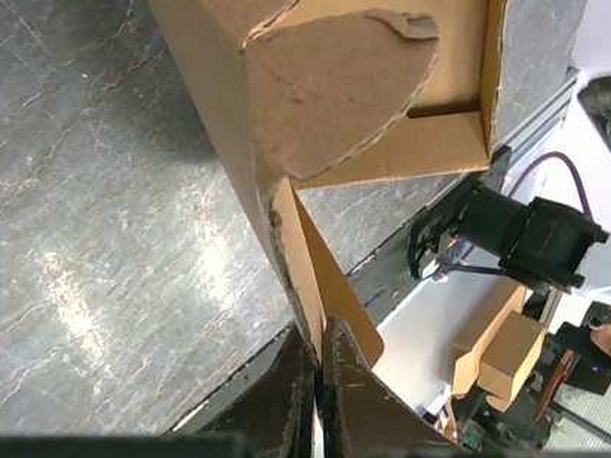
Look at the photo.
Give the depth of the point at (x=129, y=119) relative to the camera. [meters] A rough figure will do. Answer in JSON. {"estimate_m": 0.26}
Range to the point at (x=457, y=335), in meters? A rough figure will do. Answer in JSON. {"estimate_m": 0.90}
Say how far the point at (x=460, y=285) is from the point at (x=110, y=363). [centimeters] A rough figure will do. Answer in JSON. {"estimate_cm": 57}
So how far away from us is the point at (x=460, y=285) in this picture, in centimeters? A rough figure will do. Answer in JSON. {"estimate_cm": 79}
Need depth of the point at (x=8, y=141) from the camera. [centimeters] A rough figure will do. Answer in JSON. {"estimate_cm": 22}
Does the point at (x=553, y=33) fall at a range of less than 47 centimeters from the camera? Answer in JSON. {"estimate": false}
